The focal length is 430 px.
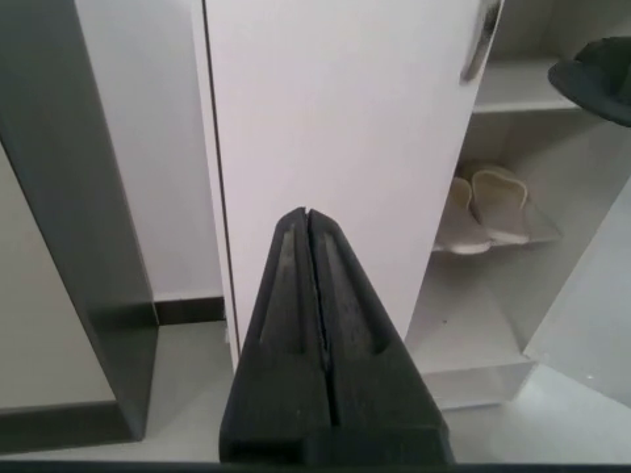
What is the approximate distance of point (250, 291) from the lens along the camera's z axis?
480 mm

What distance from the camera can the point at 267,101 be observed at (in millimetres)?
345

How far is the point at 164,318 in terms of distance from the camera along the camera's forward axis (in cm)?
81.6

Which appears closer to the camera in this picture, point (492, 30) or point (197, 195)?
point (492, 30)

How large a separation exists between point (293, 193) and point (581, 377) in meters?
0.511

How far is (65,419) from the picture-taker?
0.609 metres

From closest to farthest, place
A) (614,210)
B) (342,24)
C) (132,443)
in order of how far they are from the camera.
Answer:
(342,24) → (614,210) → (132,443)

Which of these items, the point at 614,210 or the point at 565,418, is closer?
the point at 614,210

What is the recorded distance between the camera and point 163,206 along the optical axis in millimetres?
675

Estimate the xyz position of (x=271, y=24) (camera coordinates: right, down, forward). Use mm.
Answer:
(-32, -154, 310)

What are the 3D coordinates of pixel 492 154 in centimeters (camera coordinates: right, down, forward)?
(28.2, -13.2, 72.0)

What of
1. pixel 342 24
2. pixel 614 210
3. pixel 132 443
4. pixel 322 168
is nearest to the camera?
pixel 342 24

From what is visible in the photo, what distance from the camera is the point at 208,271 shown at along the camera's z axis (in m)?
0.769

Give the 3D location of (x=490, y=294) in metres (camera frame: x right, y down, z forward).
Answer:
(0.295, 0.100, 0.755)

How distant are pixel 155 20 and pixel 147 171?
0.705 feet

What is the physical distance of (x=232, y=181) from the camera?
0.385m

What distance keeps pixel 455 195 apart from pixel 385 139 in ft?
0.862

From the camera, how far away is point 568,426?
73.1 cm

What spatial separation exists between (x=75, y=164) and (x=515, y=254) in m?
0.630

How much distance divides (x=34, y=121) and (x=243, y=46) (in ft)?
0.692

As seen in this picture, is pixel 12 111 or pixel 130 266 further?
pixel 130 266

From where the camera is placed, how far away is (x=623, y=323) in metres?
0.562

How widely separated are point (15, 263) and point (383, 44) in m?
0.394
